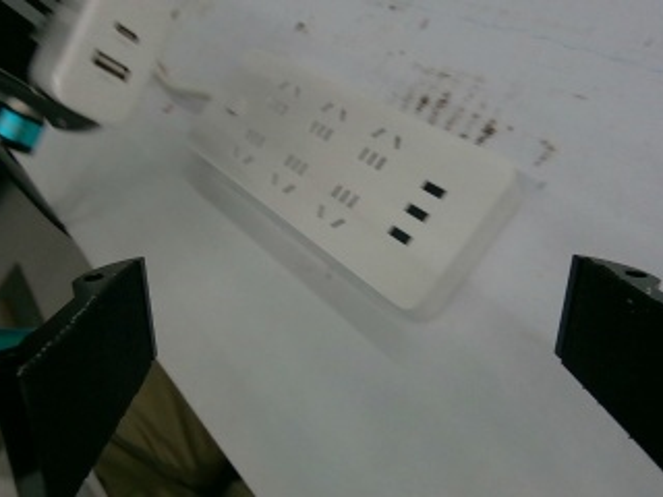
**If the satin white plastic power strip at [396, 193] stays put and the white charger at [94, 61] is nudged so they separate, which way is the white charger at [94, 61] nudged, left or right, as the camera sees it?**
left

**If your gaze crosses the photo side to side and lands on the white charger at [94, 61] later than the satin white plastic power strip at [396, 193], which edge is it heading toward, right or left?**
left

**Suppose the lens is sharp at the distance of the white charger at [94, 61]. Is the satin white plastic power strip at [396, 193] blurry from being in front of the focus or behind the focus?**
behind the focus

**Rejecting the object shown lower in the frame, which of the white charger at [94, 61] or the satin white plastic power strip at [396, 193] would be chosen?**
the white charger

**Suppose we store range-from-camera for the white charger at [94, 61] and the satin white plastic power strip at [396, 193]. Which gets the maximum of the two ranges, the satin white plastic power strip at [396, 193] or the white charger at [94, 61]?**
the satin white plastic power strip

